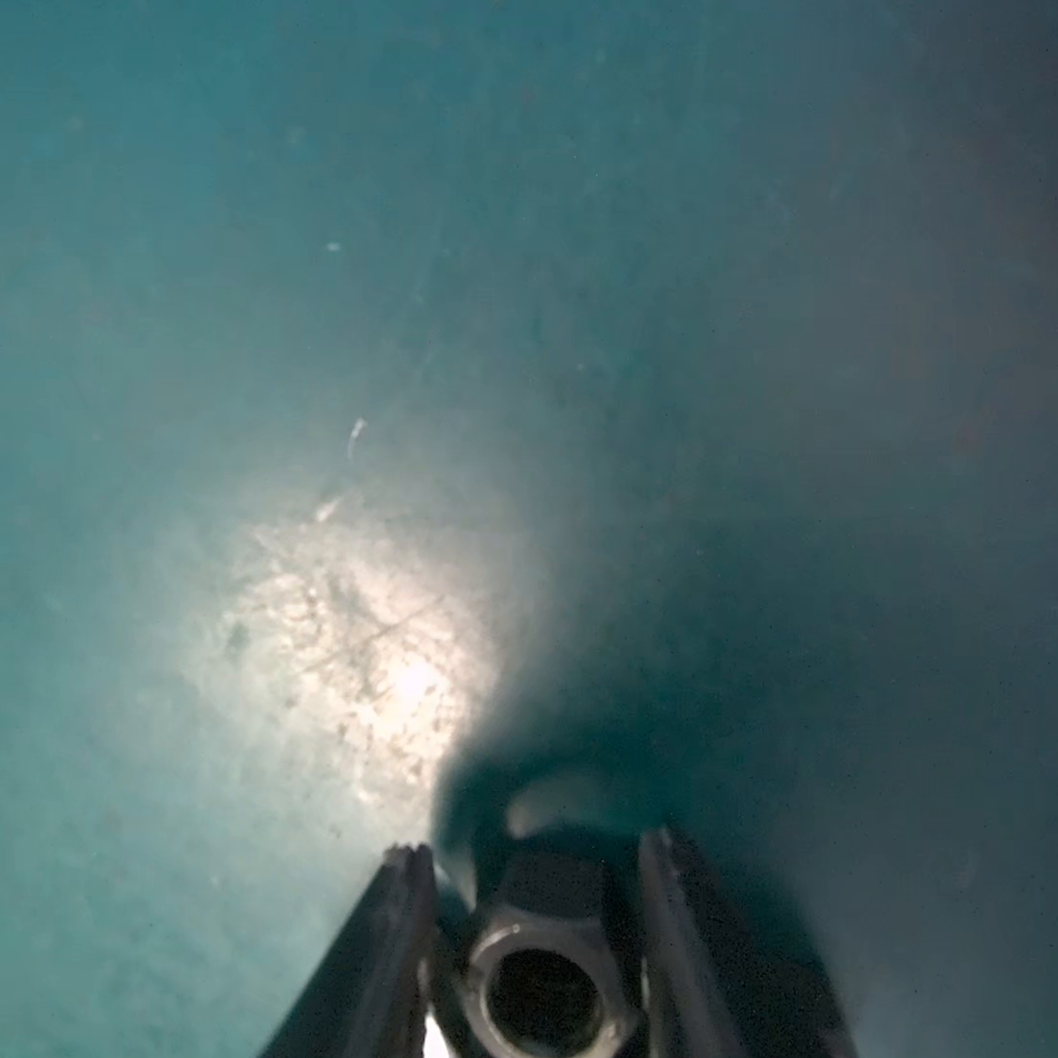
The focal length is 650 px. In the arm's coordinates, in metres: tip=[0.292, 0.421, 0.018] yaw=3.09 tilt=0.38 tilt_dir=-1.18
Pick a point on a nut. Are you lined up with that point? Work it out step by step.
Nut: pixel (551, 1005)
Where the gripper would land: (522, 911)
Offset right in the image ≈ 0.005 m
Offset up in the image ≈ -0.007 m
Image right, in the arm's axes = (cos(yaw), sin(yaw)) = (cos(3.09), sin(3.09)) = (-0.999, 0.052)
Image up, in the arm's axes = (-sin(yaw), cos(yaw)) = (-0.052, -0.999)
Move = offset right · image right + offset up · image up = 0.005 · (-0.999, 0.052) + (-0.007) · (-0.052, -0.999) = (-0.005, 0.007) m
Target = tip + move = (0.292, 0.421) + (-0.005, 0.007) = (0.287, 0.428) m
Length of the move = √((-0.005)² + 0.007²) = 0.009 m
Lined up (within 0.02 m)? 0.009 < 0.02, so yes
